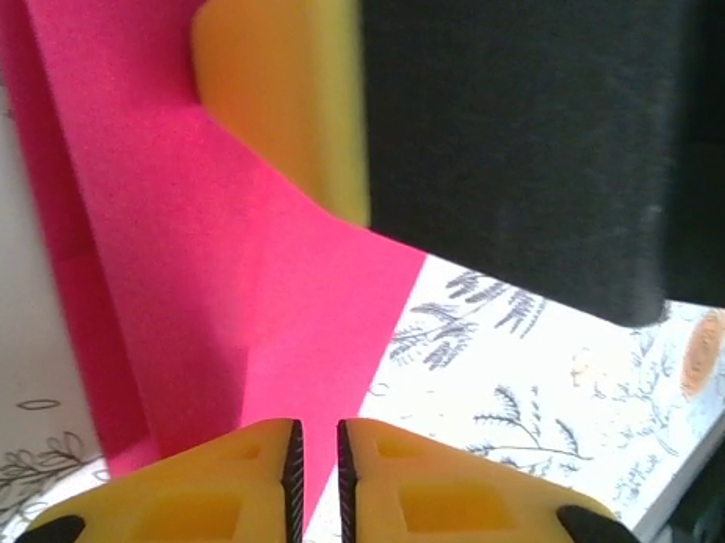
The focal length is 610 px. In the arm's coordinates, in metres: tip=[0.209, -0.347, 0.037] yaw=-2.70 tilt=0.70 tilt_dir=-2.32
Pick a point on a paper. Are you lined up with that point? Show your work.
Paper: pixel (179, 237)
Going straight down, the gripper lands at: (237, 386)
Error right in the image ≈ -0.010 m
Error up in the image ≈ 0.030 m
Image right, in the arm's axes = (cos(yaw), sin(yaw)) = (cos(-2.70), sin(-2.70)) = (-0.904, -0.427)
Image up, in the arm's axes = (-sin(yaw), cos(yaw)) = (0.427, -0.904)
Move = error right × image right + error up × image up = -0.010 × (-0.904, -0.427) + 0.030 × (0.427, -0.904) = (0.022, -0.023) m
Target = tip + move = (0.209, -0.347) + (0.022, -0.023) = (0.231, -0.370) m
Length of the move = √(0.022² + (-0.023)²) = 0.032 m
Lined up (within 0.02 m)? 0.032 ≥ 0.02, so no
